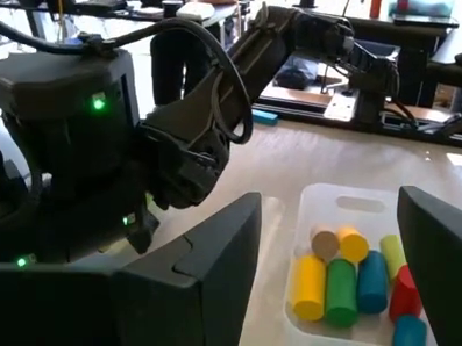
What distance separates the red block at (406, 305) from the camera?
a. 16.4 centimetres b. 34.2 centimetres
b
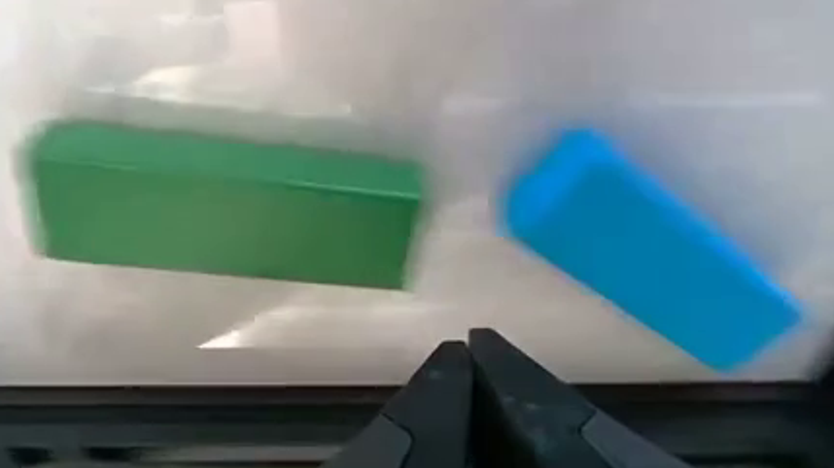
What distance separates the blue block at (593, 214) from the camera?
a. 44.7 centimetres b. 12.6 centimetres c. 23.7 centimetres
b
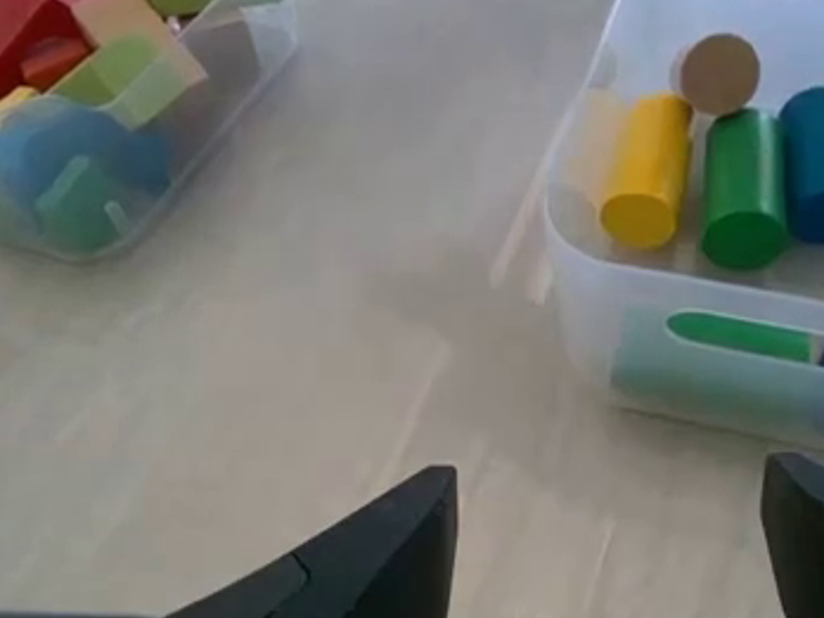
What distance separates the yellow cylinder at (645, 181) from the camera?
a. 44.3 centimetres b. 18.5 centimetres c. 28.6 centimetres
c
